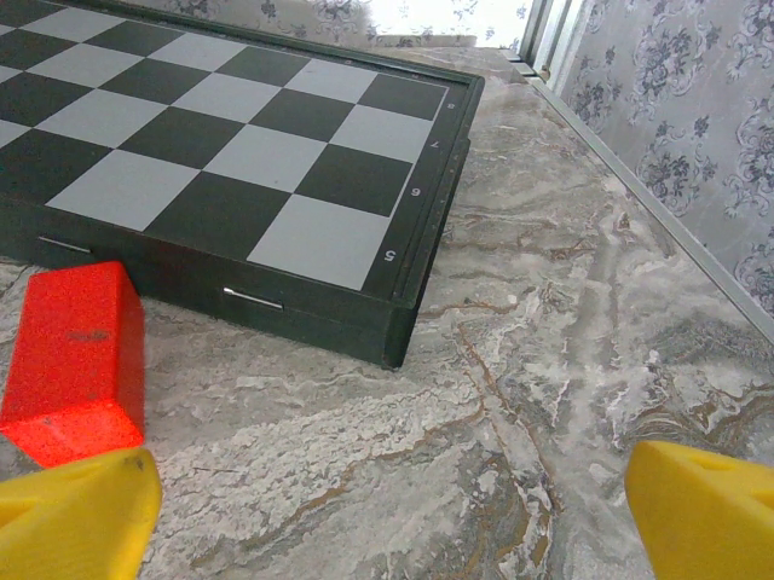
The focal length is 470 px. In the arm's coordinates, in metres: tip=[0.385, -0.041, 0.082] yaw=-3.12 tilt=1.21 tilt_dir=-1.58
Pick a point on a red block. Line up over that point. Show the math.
Red block: at (74, 401)
Spot straight below the gripper: (376, 560)
Offset right in the image ≈ -0.088 m
Offset up in the image ≈ 0.032 m
Image right, in the arm's axes = (cos(yaw), sin(yaw)) = (cos(-3.12), sin(-3.12)) = (-1.000, -0.022)
Image up, in the arm's axes = (-sin(yaw), cos(yaw)) = (0.022, -1.000)
Move = offset right × image right + offset up × image up = -0.088 × (-1.000, -0.022) + 0.032 × (0.022, -1.000) = (0.089, -0.030) m
New position = tip + move = (0.385, -0.041) + (0.089, -0.030) = (0.474, -0.071) m
Distance to move = √(0.089² + (-0.030)²) = 0.094 m
Lined up before moving (within 0.02 m)? 0.094 ≥ 0.02, so no
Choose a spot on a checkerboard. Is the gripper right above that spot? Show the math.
Checkerboard: at (288, 160)
Spot straight below the gripper: (376, 560)
Offset right in the image ≈ -0.041 m
Offset up in the image ≈ 0.142 m
Image right, in the arm's axes = (cos(yaw), sin(yaw)) = (cos(-3.12), sin(-3.12)) = (-1.000, -0.022)
Image up, in the arm's axes = (-sin(yaw), cos(yaw)) = (0.022, -1.000)
Move = offset right × image right + offset up × image up = -0.041 × (-1.000, -0.022) + 0.142 × (0.022, -1.000) = (0.044, -0.141) m
New position = tip + move = (0.385, -0.041) + (0.044, -0.141) = (0.429, -0.182) m
Distance to move = √(0.044² + (-0.141)²) = 0.148 m
Lined up (within 0.02 m)? 0.148 ≥ 0.02, so no
